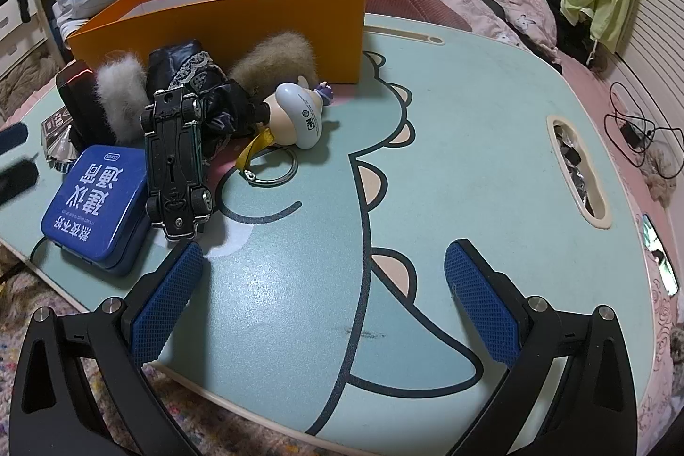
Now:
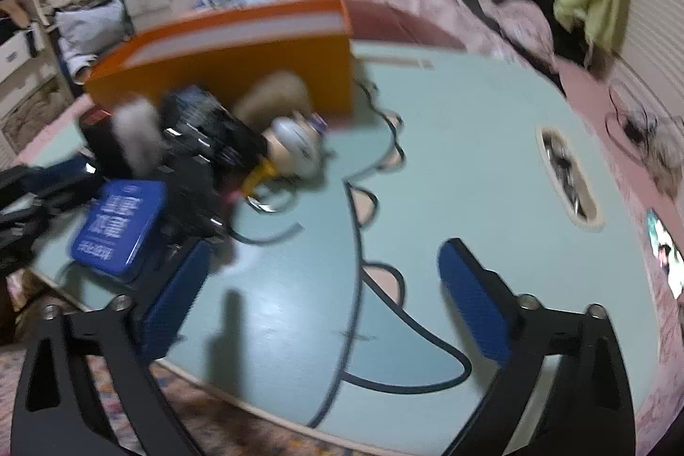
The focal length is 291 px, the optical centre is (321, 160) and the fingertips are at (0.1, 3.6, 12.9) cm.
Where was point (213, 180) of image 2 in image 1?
[203, 147]
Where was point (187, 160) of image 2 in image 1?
[176, 124]
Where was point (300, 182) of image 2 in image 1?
[301, 154]
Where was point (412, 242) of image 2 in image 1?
[423, 227]
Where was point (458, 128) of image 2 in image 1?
[468, 109]
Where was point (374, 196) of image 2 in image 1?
[382, 173]
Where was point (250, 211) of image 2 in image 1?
[244, 185]
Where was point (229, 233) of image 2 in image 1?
[220, 209]
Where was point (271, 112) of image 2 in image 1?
[273, 76]
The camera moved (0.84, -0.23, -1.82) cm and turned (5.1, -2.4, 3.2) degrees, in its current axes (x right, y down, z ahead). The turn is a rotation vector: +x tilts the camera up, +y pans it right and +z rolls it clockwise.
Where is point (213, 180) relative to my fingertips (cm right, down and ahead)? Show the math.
Match in image 1: (203, 147)
Lens distortion: small
Corrected for the turn = (203, 147) rotated by (-5.1, 2.4, -3.2) degrees = (217, 179)
Disparity in x = 217 − 213 = 4 px, too small to triangulate
Depth by eye ≈ 15.5 cm
Right of the camera ≈ -6.1 cm
Down from the camera ≈ 1.1 cm
Offset = (right, down, depth) − fingertips = (-6.1, 1.1, 15.5) − (0.1, 3.6, 12.9) = (-6.2, -2.5, 2.6) cm
Between the fingers? no
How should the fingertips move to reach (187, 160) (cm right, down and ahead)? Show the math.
Match in image 1: (176, 124)
Lens distortion: too large to triangulate
Depth by eye ≈ 16.2 cm
Right of the camera ≈ -8.1 cm
Down from the camera ≈ 0.0 cm
Offset = (right, down, depth) − fingertips = (-8.1, 0.0, 16.2) − (0.1, 3.6, 12.9) = (-8.2, -3.6, 3.3) cm
Between the fingers? no
